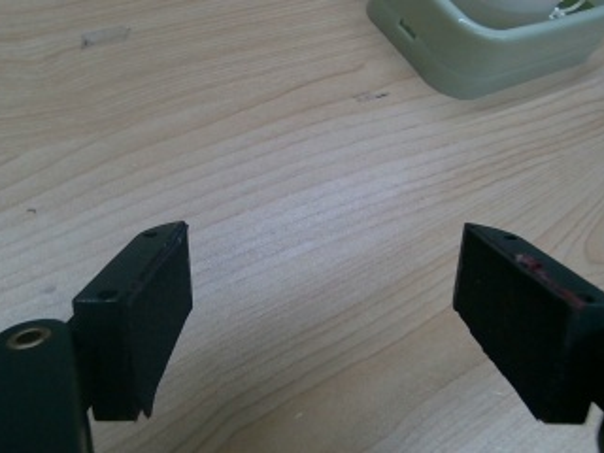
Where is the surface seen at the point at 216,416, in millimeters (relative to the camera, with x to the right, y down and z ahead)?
(-25, 55, 116)

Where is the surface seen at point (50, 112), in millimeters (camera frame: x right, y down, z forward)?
(-99, -45, 156)

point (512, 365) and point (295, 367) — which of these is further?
point (295, 367)

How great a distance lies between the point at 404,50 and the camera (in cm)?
21.2

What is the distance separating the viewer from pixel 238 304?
0.13 meters

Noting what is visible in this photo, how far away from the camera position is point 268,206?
154mm

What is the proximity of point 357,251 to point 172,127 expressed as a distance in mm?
89

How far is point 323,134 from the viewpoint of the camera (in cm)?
17.7

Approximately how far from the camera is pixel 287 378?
0.412 feet

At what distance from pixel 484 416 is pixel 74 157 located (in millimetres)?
167

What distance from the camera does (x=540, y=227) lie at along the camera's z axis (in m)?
0.17

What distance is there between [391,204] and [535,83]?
126 mm

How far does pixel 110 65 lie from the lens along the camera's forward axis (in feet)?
0.57

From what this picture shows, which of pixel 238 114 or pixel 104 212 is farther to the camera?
pixel 238 114

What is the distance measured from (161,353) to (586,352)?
0.243 feet

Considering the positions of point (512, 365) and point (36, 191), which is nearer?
point (512, 365)

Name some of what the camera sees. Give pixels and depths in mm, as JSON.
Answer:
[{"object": "green dish", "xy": [491, 46], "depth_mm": 183}]

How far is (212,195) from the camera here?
152 millimetres
